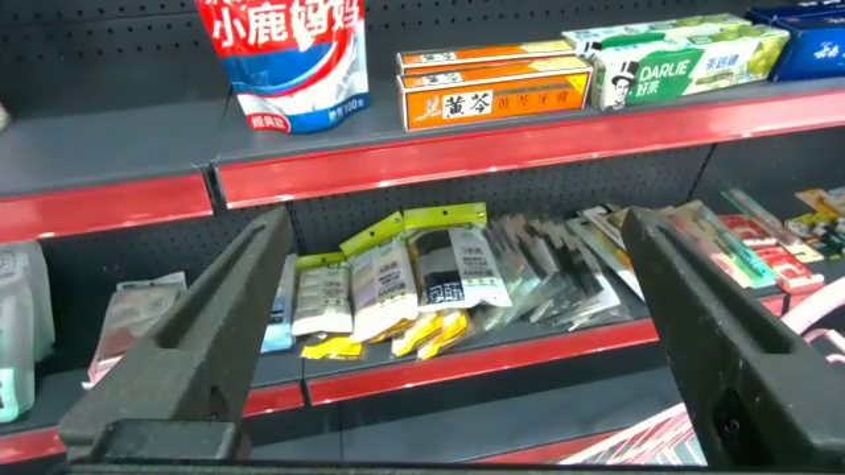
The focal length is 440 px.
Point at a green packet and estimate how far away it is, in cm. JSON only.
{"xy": [670, 67], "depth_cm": 44.4}
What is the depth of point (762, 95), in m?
0.480
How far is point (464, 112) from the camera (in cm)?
42.8
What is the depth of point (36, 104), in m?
0.522
